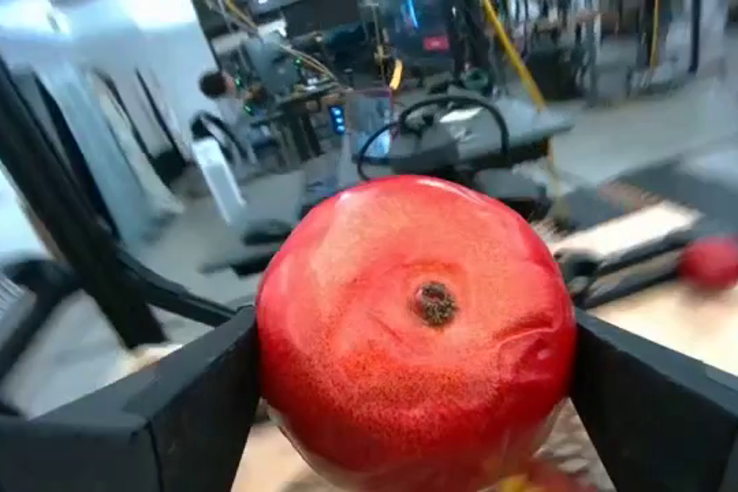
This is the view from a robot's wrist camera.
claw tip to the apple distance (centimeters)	2.3
